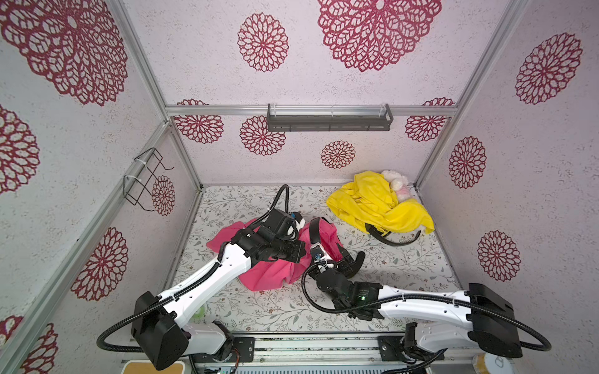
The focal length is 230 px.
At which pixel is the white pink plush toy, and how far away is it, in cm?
(398, 182), 102.6 cm
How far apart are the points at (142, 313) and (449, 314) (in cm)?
55.9
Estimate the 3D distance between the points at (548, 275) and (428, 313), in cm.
44.8
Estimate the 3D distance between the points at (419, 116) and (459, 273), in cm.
68.8
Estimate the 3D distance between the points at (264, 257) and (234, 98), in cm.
68.1
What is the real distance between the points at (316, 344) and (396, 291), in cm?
39.3
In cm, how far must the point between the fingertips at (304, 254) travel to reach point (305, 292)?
15.4
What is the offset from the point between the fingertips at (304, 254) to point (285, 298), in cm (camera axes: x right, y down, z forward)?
-6.9, 18.2, 10.2
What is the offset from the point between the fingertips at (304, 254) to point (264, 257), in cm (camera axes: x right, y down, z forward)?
-10.4, -3.4, -20.4
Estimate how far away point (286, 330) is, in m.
0.794
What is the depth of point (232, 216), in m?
1.102
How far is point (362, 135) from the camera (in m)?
1.058
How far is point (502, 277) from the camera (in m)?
0.775
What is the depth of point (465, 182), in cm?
94.6
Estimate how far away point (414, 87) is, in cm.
89.8
